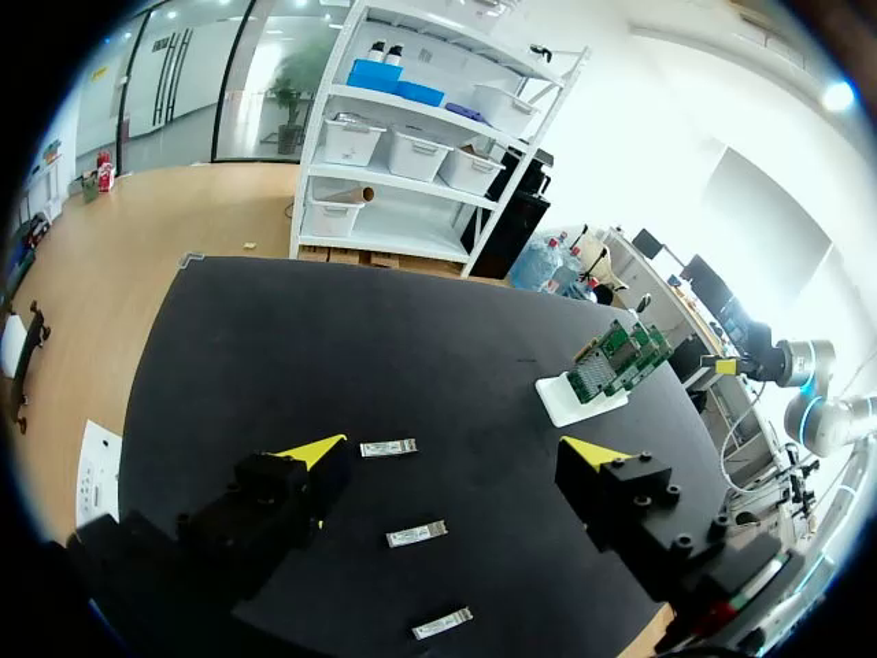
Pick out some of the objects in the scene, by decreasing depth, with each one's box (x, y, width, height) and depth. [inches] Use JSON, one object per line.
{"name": "large water bottle", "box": [543, 247, 39, 48], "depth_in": 81.7}
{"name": "large water bottle", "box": [508, 232, 59, 57], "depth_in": 78.6}
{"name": "large water bottle", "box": [512, 239, 48, 52], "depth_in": 78.2}
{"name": "white metal shelf", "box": [300, 206, 169, 57], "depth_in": 64.9}
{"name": "white storage bin", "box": [438, 148, 68, 48], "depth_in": 54.1}
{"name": "white storage bin", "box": [303, 192, 62, 45], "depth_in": 52.3}
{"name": "white metal shelf", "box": [310, 147, 186, 63], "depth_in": 47.9}
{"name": "white storage bin", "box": [389, 126, 65, 56], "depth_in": 47.9}
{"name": "white storage bin", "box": [471, 85, 68, 52], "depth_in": 46.5}
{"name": "white storage bin", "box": [323, 118, 63, 48], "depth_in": 43.5}
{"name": "white metal shelf", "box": [329, 84, 199, 68], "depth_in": 43.0}
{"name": "blue plastic bin", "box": [395, 81, 50, 26], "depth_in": 38.7}
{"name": "white plastic stand", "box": [536, 371, 92, 57], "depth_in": 15.9}

